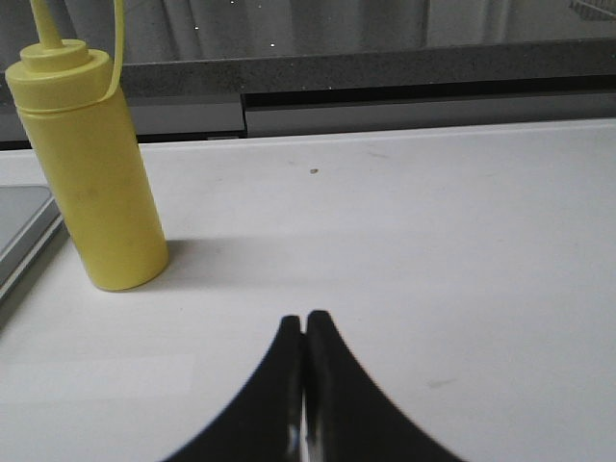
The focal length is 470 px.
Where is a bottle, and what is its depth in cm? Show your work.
Location: (89, 173)
Edge pixels: (64, 40), (109, 290)
Span in pixels = √((109 - 64)² + (290 - 40)²) = 254 px
Real span ≈ 17.3 cm
Depth = focal length · real span / span in pixels = 470 · 17.3 / 254 = 32.0 cm
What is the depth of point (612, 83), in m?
0.558
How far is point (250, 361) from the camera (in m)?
0.297
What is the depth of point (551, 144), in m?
0.512
